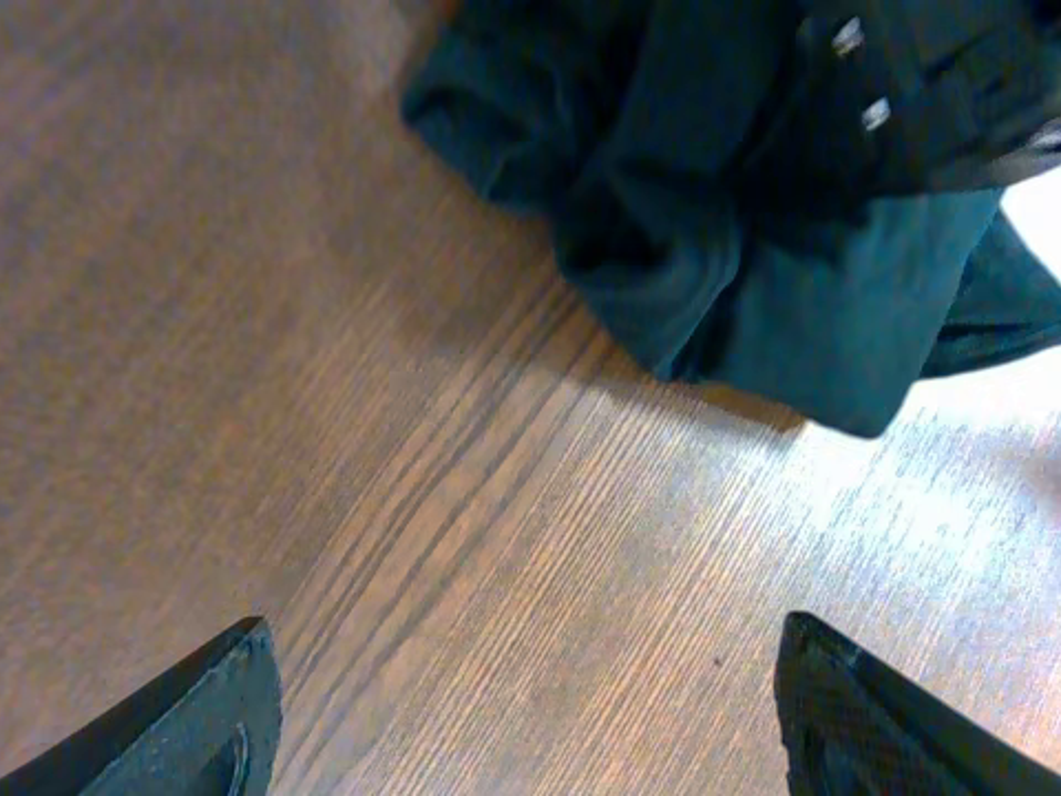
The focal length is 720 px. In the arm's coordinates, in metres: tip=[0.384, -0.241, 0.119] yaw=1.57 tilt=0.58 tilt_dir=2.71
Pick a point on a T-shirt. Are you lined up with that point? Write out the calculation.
T-shirt: pixel (752, 246)
Where the gripper would land: (420, 536)
Offset right in the image ~ 0.094 m
Offset up in the image ~ 0.088 m
Image right, in the arm's axes = (cos(yaw), sin(yaw)) = (cos(1.57), sin(1.57)) = (0.001, 1.000)
Image up, in the arm's axes = (-sin(yaw), cos(yaw)) = (-1.000, 0.001)
Move = offset right * image right + offset up * image up = 0.094 * (0.001, 1.000) + 0.088 * (-1.000, 0.001) = (-0.088, 0.094) m
Goal = tip + move = (0.384, -0.241) + (-0.088, 0.094) = (0.296, -0.147) m
Distance to move = sqrt((-0.088)**2 + 0.094**2) = 0.129 m
Lined up (within 0.02 m)? 0.129 >= 0.02, so no
